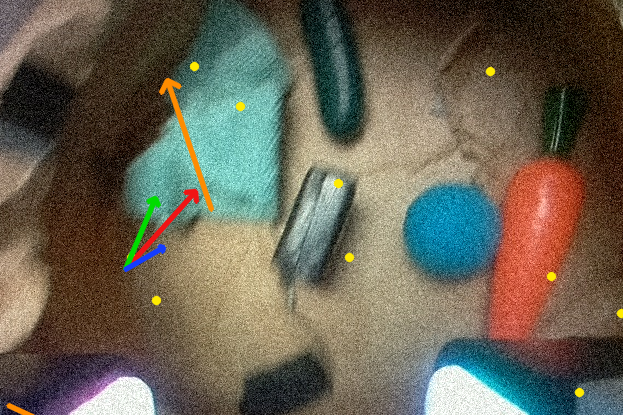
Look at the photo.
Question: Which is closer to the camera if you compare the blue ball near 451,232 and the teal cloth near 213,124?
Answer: blue ball

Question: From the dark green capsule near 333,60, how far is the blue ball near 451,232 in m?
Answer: 0.096

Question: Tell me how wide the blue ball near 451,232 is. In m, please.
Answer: 0.037

